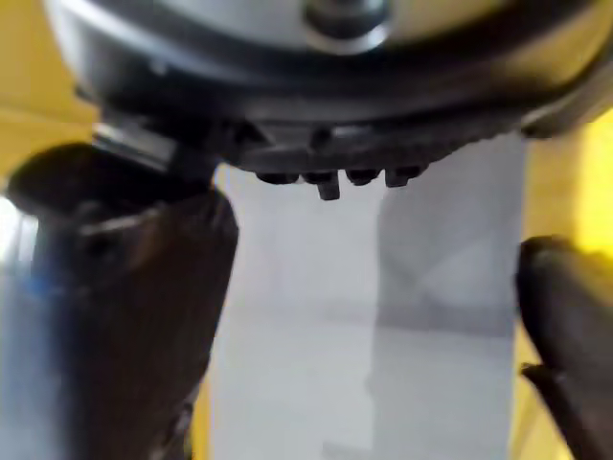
The depth of pixel x=84, y=382 is 1.6 inches.
The distance of pixel x=530, y=126 from pixel x=576, y=333 is about 1.7 inches.
Measured from the camera, pixel x=499, y=264 is 5.1 inches away.
The distance separating pixel x=84, y=382 and pixel x=499, y=264 is roughly 5.7 inches.
The camera sees pixel x=576, y=333 at a depth of 2.2 inches.
Pixel x=79, y=163 and pixel x=597, y=168 sit about 3.9 inches from each other.
The distance from the camera to pixel x=530, y=126 comes out to 2.4 inches.
Measured from the camera, the farther of pixel x=79, y=163 and pixel x=494, y=287 is pixel x=494, y=287.
